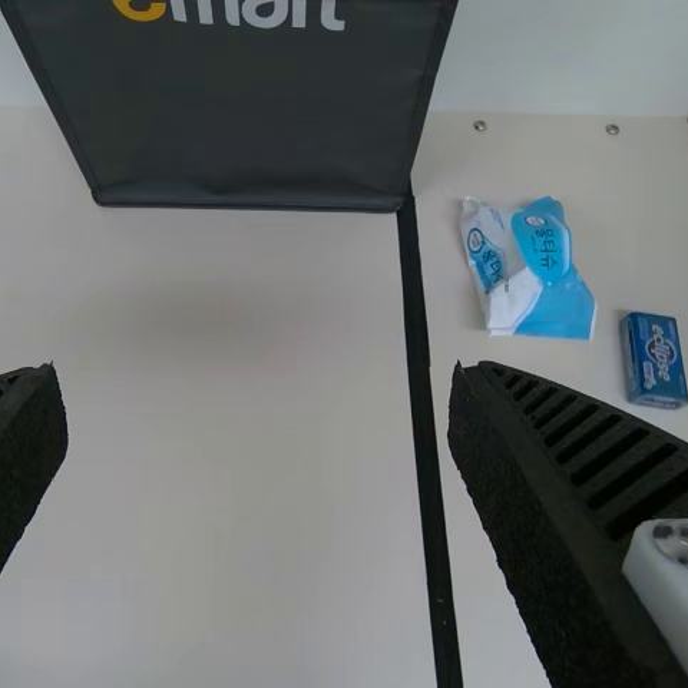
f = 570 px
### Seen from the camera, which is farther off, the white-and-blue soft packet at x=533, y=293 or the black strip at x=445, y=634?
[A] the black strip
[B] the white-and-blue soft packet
B

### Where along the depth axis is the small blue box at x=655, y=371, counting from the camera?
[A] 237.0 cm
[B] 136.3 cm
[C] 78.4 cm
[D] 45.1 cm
D

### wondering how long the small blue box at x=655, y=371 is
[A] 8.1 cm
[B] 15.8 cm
A

